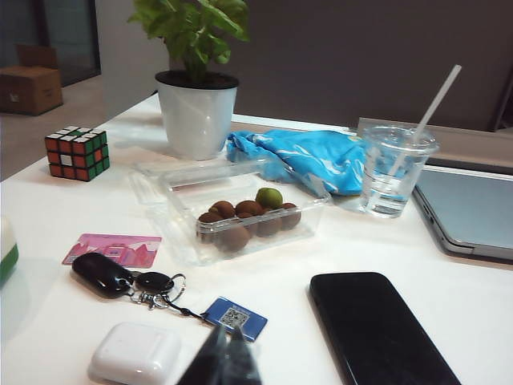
What translation, sideways and vertical only, points the jaws at the black phone at (381, 346)?
A: 4.0 in to the left, 6.6 in up
B: 4.0 in to the left, 6.6 in down
C: 4.0 in to the right, 6.6 in up
D: 4.0 in to the right, 6.6 in down
D: 4.0 in to the right, 6.6 in down
Let me know the depth of the black phone at (381, 346).
A: 11.4 in
B: 20.5 in
A: 11.4 in
fingertips—the blue key tag distance?
A: 9.2 in
B: 18.6 in
A: 9.2 in
